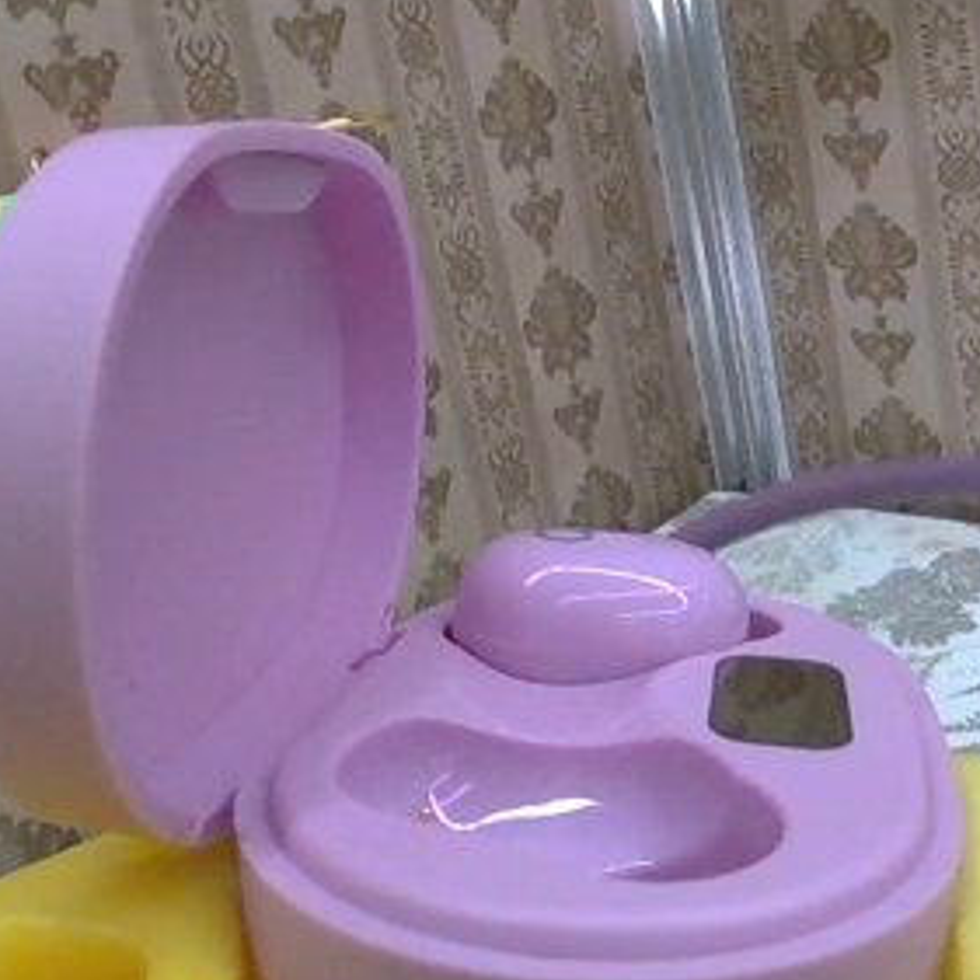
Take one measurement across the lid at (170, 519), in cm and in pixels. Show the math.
Actual size ≈ 3.5 cm
Opposite edges: (153, 833), (192, 127)
Apparent size = √((192 - 153)² + (833 - 127)²) = 707 px
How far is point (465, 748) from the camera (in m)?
0.078
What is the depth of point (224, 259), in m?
0.083
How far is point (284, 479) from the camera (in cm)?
9.2
